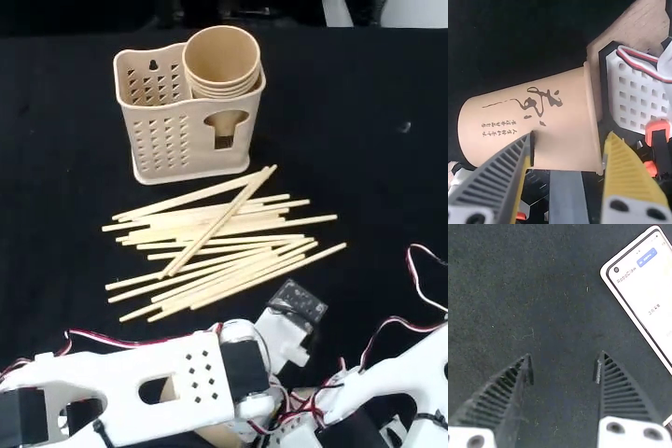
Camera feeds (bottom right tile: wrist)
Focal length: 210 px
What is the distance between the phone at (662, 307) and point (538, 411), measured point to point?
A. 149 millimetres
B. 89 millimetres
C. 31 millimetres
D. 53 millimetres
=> A
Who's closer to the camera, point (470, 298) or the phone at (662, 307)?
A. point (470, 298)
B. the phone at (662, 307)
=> A
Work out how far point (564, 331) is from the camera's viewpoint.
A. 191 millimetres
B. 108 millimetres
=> A
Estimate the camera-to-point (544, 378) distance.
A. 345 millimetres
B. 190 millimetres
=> B
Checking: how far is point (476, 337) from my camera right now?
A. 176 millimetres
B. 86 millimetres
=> A
